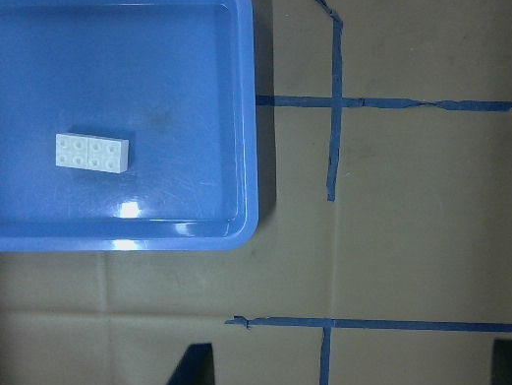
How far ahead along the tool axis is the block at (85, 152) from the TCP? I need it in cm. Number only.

29.8

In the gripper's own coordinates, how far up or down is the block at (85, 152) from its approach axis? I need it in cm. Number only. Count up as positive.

6.5

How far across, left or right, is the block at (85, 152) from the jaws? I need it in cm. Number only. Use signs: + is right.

-24.2

